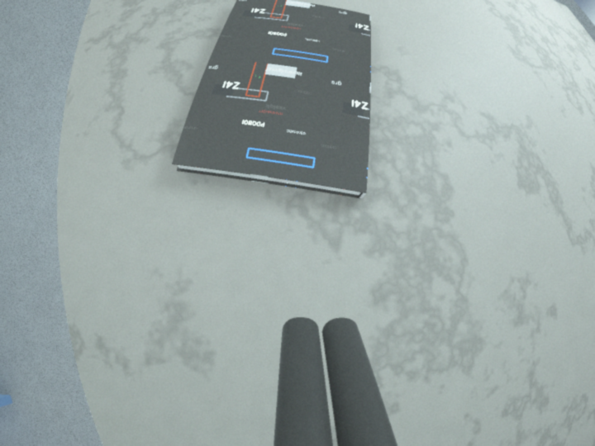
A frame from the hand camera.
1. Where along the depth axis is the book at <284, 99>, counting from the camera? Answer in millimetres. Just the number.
201
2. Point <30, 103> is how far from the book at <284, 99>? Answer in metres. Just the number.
1.646
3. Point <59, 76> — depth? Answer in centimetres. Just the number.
106.8
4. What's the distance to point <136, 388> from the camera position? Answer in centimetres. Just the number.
15.7
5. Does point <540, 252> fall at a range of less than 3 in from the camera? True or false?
false
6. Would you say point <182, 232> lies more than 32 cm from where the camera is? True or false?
false
